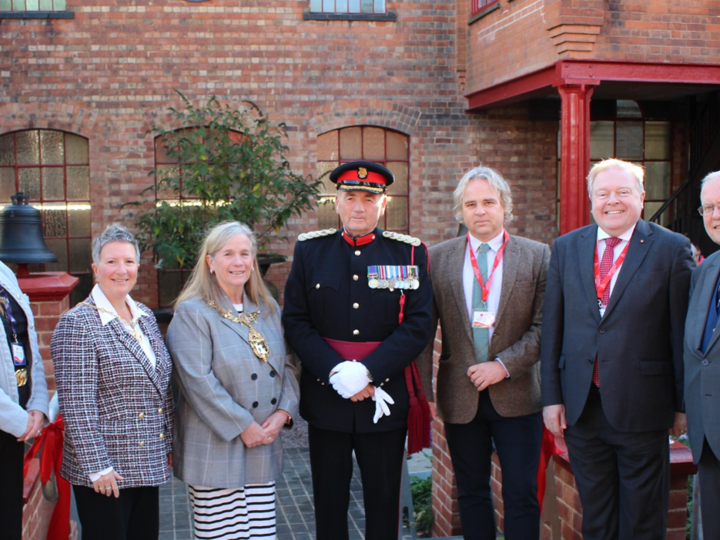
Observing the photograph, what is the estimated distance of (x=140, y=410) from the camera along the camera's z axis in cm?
312

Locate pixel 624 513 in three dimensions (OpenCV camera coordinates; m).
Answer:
(1.10, 1.01, 3.18)

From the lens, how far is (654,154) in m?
11.4

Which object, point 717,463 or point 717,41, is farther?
point 717,41

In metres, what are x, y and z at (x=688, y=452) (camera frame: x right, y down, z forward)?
(1.47, 0.81, 3.42)

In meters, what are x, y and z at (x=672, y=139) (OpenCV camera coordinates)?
(4.61, -1.93, 11.30)

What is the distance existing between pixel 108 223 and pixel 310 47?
11.5 feet

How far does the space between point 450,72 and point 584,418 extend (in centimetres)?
801

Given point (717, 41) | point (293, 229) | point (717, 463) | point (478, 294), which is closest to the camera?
point (717, 463)

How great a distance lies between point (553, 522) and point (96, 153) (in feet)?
26.6

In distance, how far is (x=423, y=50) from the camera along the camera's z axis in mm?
10442

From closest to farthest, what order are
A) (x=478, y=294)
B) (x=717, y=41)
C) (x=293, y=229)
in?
(x=478, y=294)
(x=717, y=41)
(x=293, y=229)

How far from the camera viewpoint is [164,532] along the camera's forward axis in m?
5.34

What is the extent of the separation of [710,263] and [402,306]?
128cm

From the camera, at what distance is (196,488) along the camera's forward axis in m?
3.38

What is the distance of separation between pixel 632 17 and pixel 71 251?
7.49 metres

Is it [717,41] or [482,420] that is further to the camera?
[717,41]

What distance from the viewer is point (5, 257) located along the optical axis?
15.9ft

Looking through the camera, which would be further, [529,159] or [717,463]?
[529,159]

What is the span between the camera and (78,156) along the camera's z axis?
33.3ft

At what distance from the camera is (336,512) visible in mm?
3494

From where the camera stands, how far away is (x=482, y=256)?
3627 millimetres

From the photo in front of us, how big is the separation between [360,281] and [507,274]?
68cm
